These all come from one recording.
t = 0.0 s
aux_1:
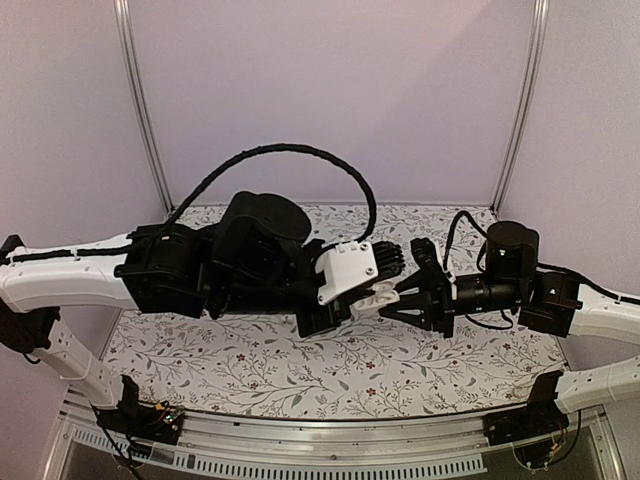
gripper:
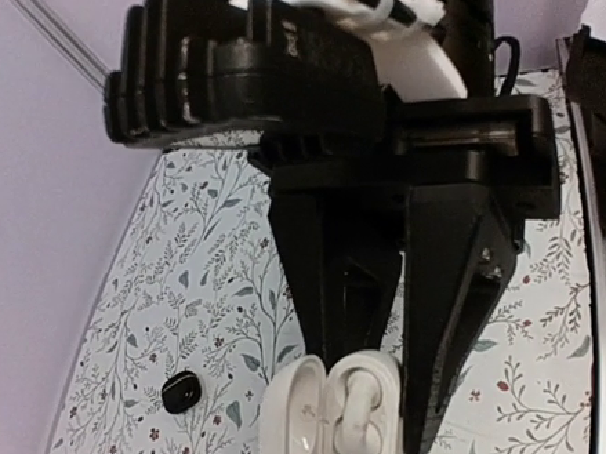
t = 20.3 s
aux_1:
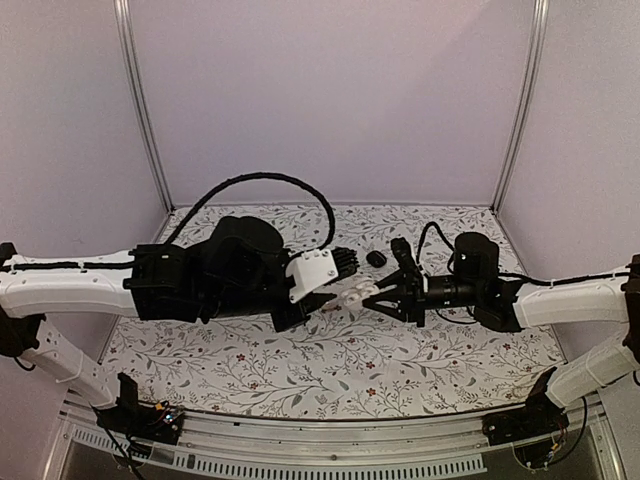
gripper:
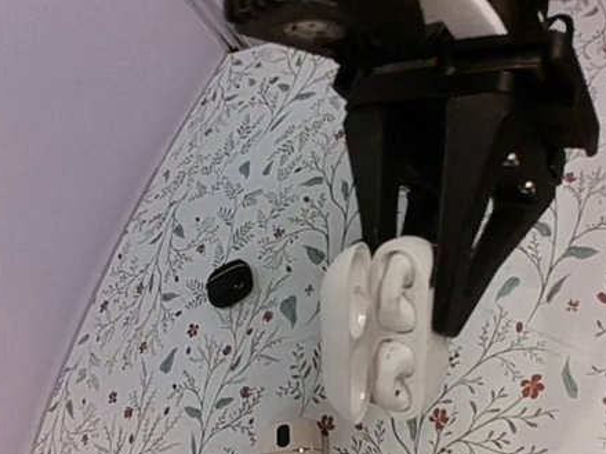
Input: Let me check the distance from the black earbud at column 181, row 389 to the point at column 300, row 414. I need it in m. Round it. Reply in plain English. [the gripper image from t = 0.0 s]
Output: About 0.43 m.
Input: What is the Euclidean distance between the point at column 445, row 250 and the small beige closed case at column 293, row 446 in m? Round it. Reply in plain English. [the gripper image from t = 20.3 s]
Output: About 0.26 m apart.
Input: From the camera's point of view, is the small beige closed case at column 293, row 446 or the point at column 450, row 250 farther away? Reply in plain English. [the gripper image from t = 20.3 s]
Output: That would be the small beige closed case at column 293, row 446.
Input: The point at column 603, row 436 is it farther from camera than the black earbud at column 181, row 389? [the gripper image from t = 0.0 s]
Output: No.
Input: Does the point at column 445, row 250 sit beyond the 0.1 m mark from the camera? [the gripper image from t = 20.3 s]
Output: Yes.
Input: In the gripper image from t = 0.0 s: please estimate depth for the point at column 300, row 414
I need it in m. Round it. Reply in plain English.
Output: The camera is 0.12 m from the point at column 300, row 414.
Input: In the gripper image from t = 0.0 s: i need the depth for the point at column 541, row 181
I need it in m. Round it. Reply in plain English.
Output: Roughly 0.12 m.
